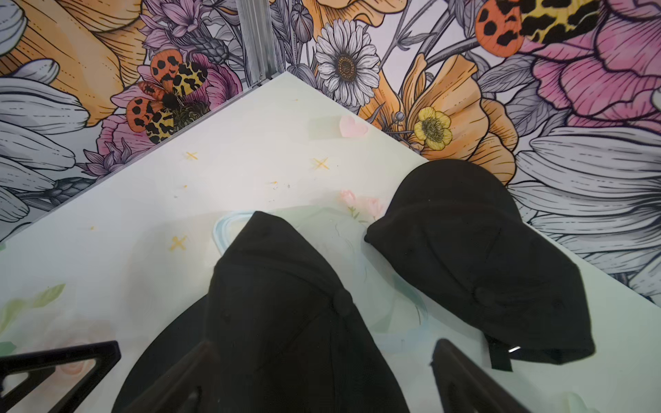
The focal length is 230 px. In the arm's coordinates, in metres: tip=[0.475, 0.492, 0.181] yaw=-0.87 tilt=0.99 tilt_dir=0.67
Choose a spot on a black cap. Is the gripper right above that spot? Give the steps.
Black cap: at (451, 235)
Spot straight below the gripper: (319, 354)
Gap right in the picture: about 0.126 m
Gap up in the picture: about 0.093 m
Picture right, in the arm's axes = (cos(yaw), sin(yaw)) = (cos(-0.87), sin(-0.87)) = (0.645, -0.764)
Picture up, in the arm's axes = (-sin(yaw), cos(yaw)) = (0.764, 0.645)
Move = gap right * picture right + gap up * picture up = 0.126 * (0.645, -0.764) + 0.093 * (0.764, 0.645) = (0.152, -0.036) m
Target = tip + move = (0.475, 0.492) + (0.152, -0.036) = (0.627, 0.456) m
Distance to move = sqrt(0.152^2 + (-0.036)^2) = 0.156 m
Lined up (within 0.02 m)? 0.156 >= 0.02, so no
